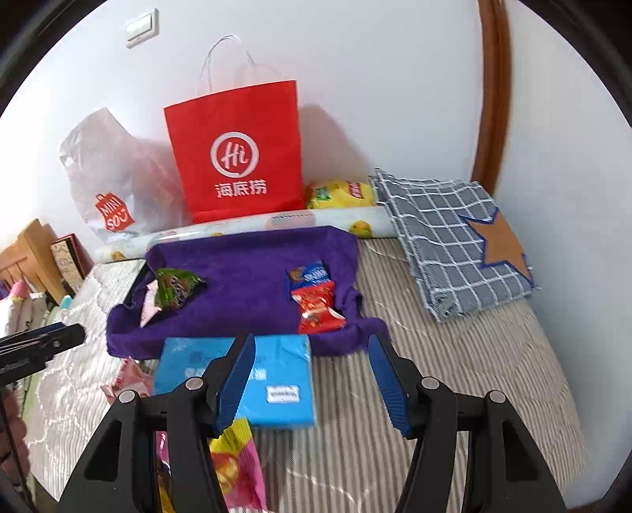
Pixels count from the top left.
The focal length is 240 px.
| the point at <334, 212> to the point at <412, 77> straight line (mm) | 366 |
| the point at <510, 229> observed depth (mm) | 361 |
| the point at <104, 317> distance from lens (mm) | 313 |
